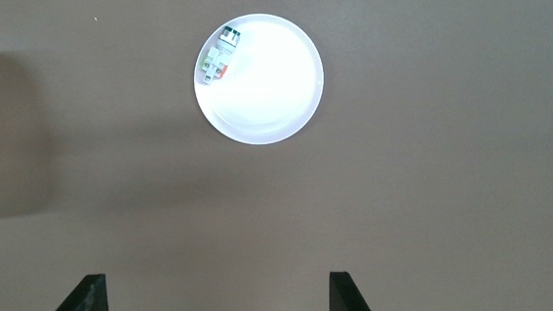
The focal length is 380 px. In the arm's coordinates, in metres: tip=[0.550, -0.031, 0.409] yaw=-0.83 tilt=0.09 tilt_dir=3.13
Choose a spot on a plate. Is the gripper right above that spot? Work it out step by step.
Plate: pixel (265, 97)
Going straight down, the gripper lands at: (249, 134)
Error right in the image ≈ 0.025 m
Error up in the image ≈ 0.053 m
Image right, in the arm's axes = (cos(yaw), sin(yaw)) = (cos(-0.83), sin(-0.83)) = (0.675, -0.738)
Image up, in the arm's axes = (-sin(yaw), cos(yaw)) = (0.738, 0.675)
Move = error right × image right + error up × image up = 0.025 × (0.675, -0.738) + 0.053 × (0.738, 0.675) = (0.056, 0.017) m
New position = tip + move = (0.550, -0.031) + (0.056, 0.017) = (0.606, -0.014) m
Distance to move = √(0.056² + 0.017²) = 0.059 m
Lined up (within 0.02 m)? 0.059 ≥ 0.02, so no
